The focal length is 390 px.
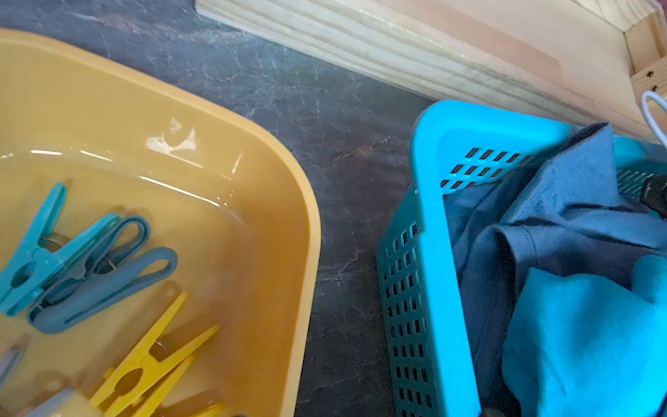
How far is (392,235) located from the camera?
0.223 meters

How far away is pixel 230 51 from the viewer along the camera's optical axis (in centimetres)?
26.7

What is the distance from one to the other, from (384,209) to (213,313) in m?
0.130

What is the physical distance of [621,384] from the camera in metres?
0.137

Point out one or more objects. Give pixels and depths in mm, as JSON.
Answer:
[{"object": "slate-blue t-shirt", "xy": [556, 220], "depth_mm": 214}, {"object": "teal perforated plastic basket", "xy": [407, 316], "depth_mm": 203}, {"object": "shallow yellow plastic tray", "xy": [113, 104], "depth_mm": 176}]

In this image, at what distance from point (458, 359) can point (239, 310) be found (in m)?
0.117

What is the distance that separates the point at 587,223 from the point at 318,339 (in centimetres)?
16.6

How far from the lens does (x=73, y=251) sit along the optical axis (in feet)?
0.603

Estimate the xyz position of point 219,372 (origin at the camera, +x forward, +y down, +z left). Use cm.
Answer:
(19.8, 7.5, 5.5)

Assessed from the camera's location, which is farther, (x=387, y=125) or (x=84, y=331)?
(x=387, y=125)

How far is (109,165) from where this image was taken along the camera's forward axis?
0.205 meters

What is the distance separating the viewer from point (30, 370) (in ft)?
0.572

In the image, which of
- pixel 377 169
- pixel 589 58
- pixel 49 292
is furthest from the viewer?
pixel 589 58

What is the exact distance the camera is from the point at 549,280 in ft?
0.554

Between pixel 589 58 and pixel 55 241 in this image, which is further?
pixel 589 58

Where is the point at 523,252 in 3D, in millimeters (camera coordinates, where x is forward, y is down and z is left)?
(187, 20, -94)

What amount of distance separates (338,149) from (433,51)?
0.321 ft

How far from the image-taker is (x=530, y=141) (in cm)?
20.4
